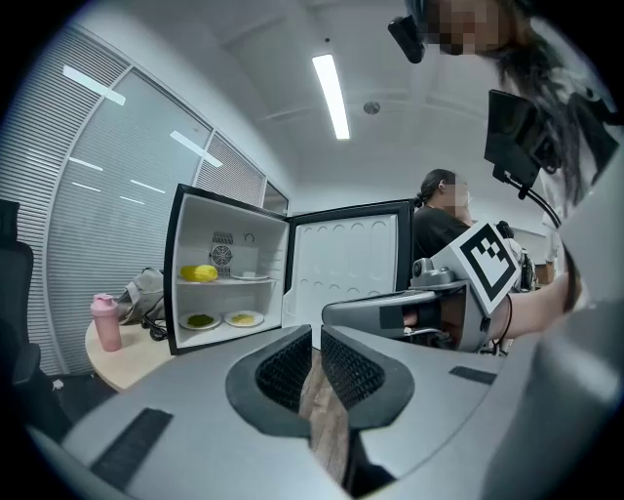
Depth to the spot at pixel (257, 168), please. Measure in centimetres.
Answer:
Its depth is about 199.0 cm.
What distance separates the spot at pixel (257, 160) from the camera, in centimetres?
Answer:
The depth is 199.1 cm.
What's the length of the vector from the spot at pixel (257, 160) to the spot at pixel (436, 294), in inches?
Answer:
Around 100.8 in, point to point.
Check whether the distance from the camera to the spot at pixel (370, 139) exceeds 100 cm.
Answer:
yes
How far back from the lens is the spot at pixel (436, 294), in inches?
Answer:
Roughly 4.0 in from the viewpoint.
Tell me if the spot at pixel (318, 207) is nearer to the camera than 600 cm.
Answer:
yes
